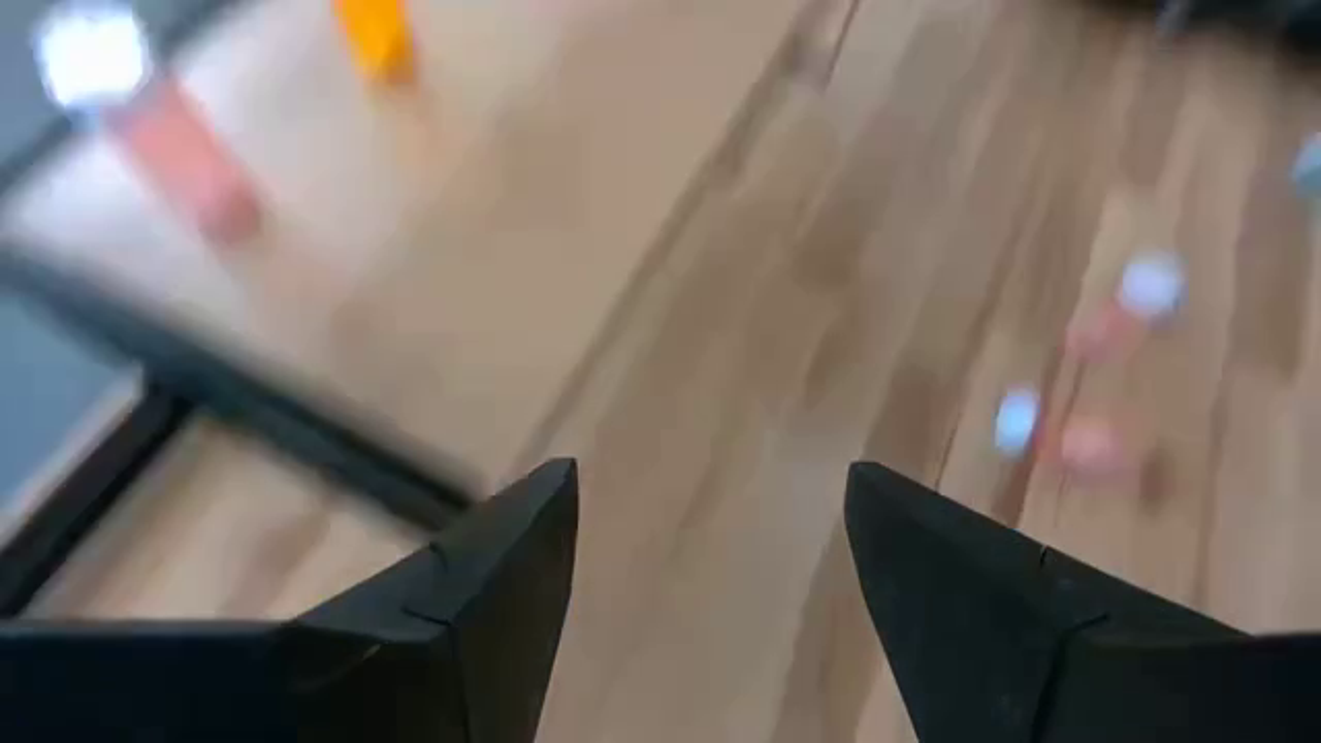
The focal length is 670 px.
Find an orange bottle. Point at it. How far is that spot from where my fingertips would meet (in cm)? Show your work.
Where the fingertips would meet: at (727, 493), depth ≈ 11.0 cm
Orange bottle: at (378, 40), depth ≈ 24.1 cm
Forward = object depth - fingertip depth = 24.1 - 11.0 = 13.1 cm
Right of the fingertips ≈ -11.4 cm
Down from the fingertips ≈ -14.1 cm
Straight-line distance = √(forward² + right² + down²) = √(13.1² + (-11.4)² + (-14.1)²) = 22.4 cm
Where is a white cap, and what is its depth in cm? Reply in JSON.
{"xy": [93, 50], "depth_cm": 17.3}
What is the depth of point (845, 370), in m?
0.384
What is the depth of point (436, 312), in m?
0.219
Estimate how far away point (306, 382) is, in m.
0.205
